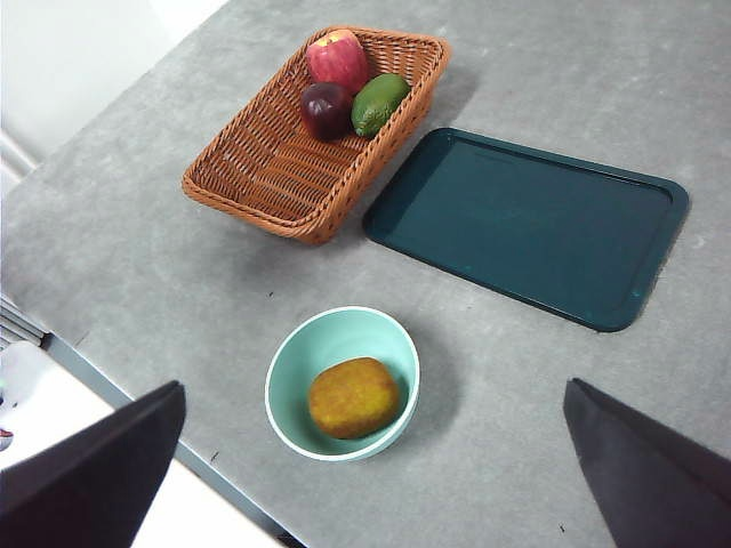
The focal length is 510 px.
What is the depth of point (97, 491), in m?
0.09
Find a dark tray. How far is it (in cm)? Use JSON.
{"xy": [525, 223], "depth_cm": 47.8}
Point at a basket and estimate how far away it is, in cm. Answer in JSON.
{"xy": [264, 171], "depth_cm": 60.0}
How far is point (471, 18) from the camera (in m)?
0.68
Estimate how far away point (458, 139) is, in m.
0.56
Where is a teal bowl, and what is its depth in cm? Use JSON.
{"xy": [287, 378], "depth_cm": 41.3}
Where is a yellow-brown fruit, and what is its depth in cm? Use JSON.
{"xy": [355, 397], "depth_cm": 38.3}
